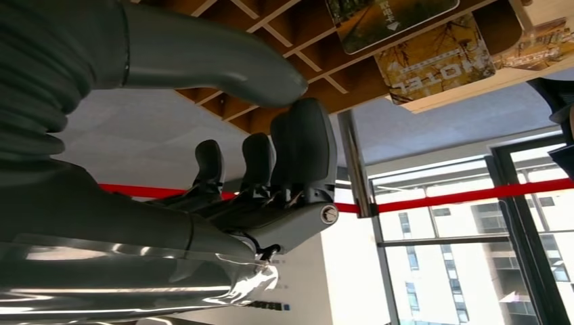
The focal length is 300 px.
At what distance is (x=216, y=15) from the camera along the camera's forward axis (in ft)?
0.63
